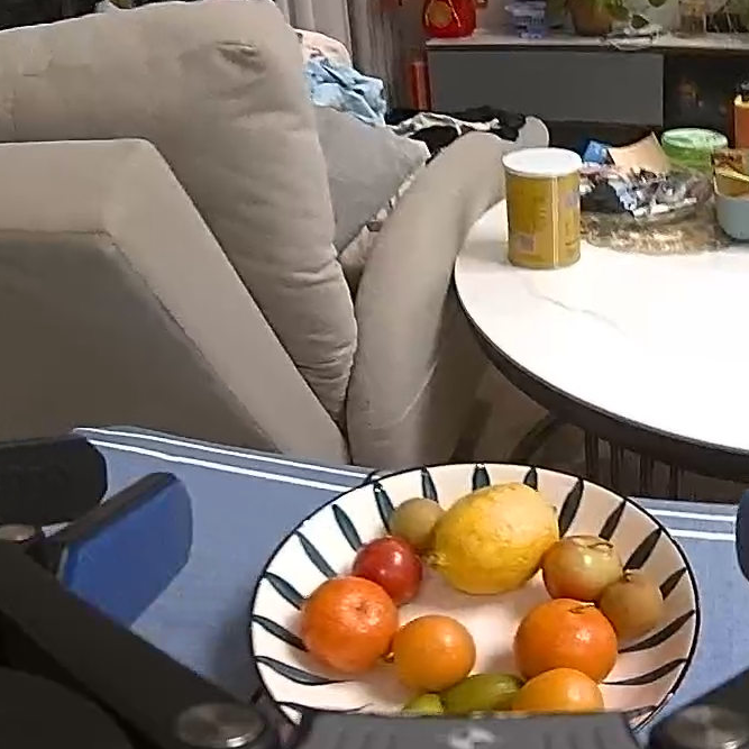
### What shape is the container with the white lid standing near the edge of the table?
It is a cylinder.

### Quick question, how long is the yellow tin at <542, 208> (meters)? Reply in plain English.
That's around 0.138 m.

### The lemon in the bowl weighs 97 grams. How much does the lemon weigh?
The lemon weighs 97 grams.

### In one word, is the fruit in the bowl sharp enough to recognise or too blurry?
Recognisable

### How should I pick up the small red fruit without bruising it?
Grip it gently around its sides with light, even pressure and lift it slowly.

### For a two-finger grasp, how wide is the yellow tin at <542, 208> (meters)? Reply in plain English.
Around 0.082 m, I'd say.

